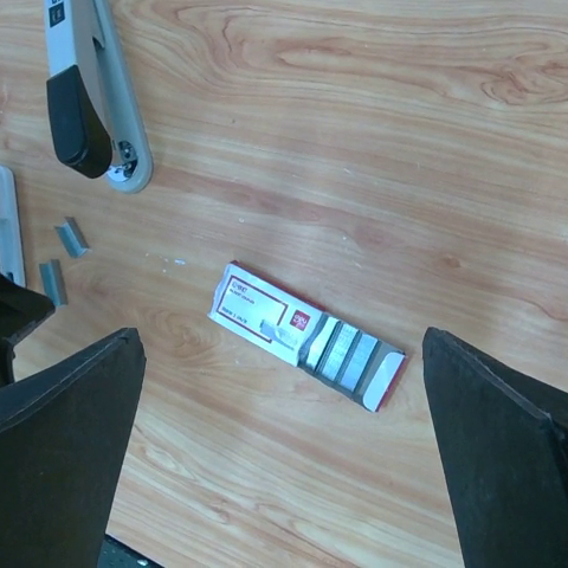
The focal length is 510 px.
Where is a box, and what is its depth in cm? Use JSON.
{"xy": [260, 312], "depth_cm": 31.3}
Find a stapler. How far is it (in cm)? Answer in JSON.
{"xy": [97, 129], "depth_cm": 31.2}
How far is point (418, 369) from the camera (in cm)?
29.3
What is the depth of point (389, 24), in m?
0.29
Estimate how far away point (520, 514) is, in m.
0.09
